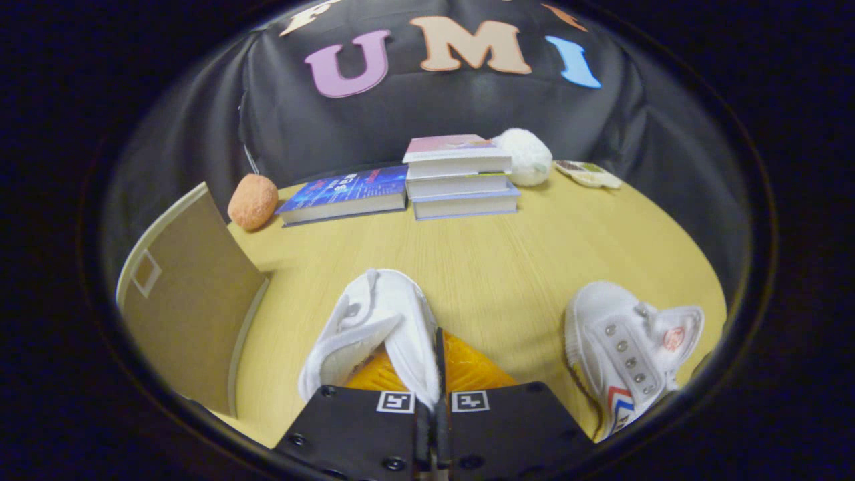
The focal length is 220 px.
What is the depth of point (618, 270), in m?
0.206
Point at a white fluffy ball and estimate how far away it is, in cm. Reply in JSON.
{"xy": [530, 152], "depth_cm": 34.5}
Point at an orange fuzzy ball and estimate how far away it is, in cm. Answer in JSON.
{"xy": [254, 199], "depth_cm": 36.6}
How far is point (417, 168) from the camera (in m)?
0.312
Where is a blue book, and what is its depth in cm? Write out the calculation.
Location: (488, 202)
Edges: (415, 216), (520, 194)
Span in pixels = √((520 - 415)² + (216 - 194)²) = 107 px
Real span ≈ 17.7 cm
Distance from the camera = focal length × real span / span in pixels = 220 × 17.7 / 107 = 36.4 cm
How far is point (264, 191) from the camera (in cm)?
39.2
